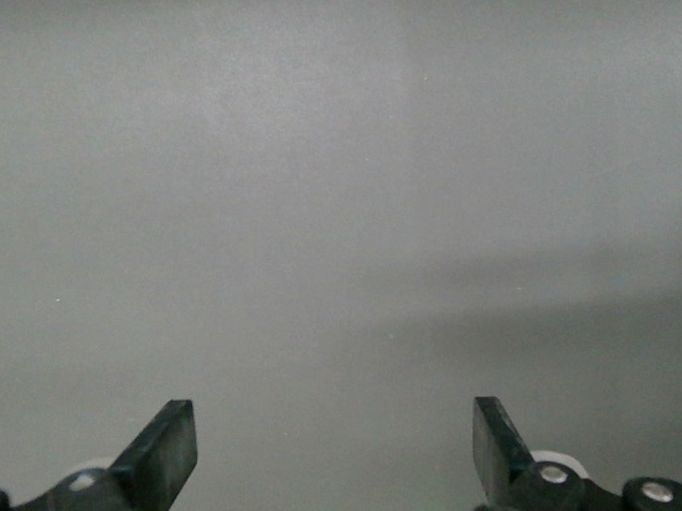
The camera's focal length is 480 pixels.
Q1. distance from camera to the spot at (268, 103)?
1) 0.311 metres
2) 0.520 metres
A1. 2) 0.520 metres

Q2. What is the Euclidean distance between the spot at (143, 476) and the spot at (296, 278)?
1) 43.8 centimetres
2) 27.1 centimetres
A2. 1) 43.8 centimetres

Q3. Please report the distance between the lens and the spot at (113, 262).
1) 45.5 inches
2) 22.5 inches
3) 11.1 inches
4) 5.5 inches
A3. 2) 22.5 inches

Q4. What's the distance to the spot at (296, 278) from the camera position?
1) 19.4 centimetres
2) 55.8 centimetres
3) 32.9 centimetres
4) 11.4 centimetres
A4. 2) 55.8 centimetres

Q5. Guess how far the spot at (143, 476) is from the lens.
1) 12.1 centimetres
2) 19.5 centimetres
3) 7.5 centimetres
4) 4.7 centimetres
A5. 1) 12.1 centimetres

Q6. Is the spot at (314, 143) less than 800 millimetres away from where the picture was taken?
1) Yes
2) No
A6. 1) Yes

